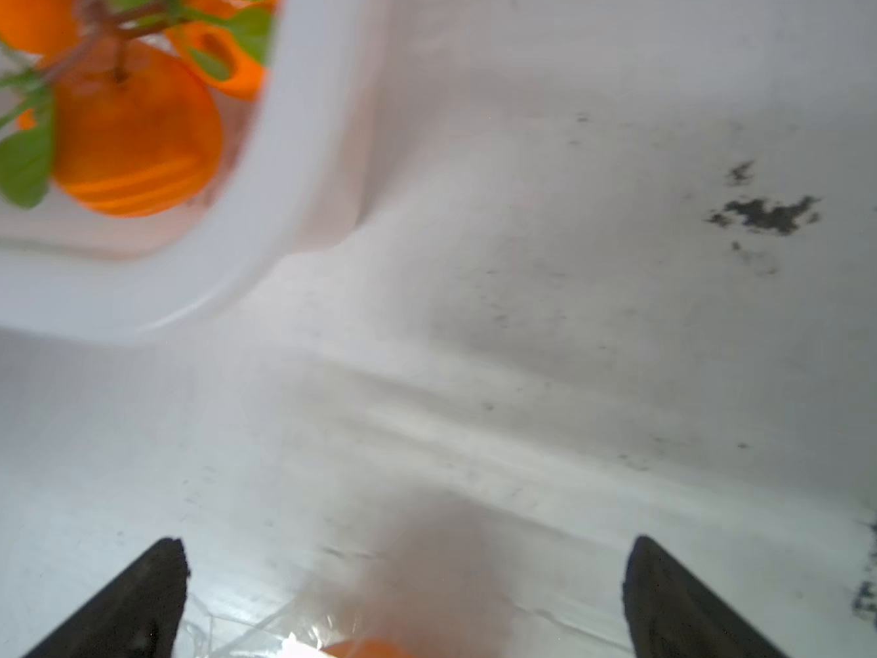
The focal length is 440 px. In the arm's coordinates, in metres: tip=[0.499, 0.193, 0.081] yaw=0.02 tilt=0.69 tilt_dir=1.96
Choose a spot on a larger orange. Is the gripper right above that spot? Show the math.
Larger orange: at (138, 131)
Spot straight below the gripper: (459, 495)
Gap right in the image ≈ -0.092 m
Gap up in the image ≈ 0.110 m
Image right, in the arm's axes = (cos(yaw), sin(yaw)) = (cos(0.02), sin(0.02)) = (1.000, 0.020)
Image up, in the arm's axes = (-sin(yaw), cos(yaw)) = (-0.020, 1.000)
Move = gap right × image right + gap up × image up = -0.092 × (1.000, 0.020) + 0.110 × (-0.020, 1.000) = (-0.094, 0.108) m
Target = tip + move = (0.499, 0.193) + (-0.094, 0.108) = (0.405, 0.301) m
Length of the move = √((-0.094)² + 0.108²) = 0.143 m
Lined up (within 0.02 m)? 0.143 ≥ 0.02, so no
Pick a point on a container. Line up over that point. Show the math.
Container: at (55, 271)
Spot straight below the gripper: (459, 495)
Gap right in the image ≈ -0.052 m
Gap up in the image ≈ 0.053 m
Image right, in the arm's axes = (cos(yaw), sin(yaw)) = (cos(0.02), sin(0.02)) = (1.000, 0.020)
Image up, in the arm's axes = (-sin(yaw), cos(yaw)) = (-0.020, 1.000)
Move = gap right × image right + gap up × image up = -0.052 × (1.000, 0.020) + 0.053 × (-0.020, 1.000) = (-0.053, 0.052) m
Target = tip + move = (0.499, 0.193) + (-0.053, 0.052) = (0.446, 0.245) m
Length of the move = √((-0.053)² + 0.052²) = 0.074 m
Lined up already (within 0.02 m)? 0.074 ≥ 0.02, so no
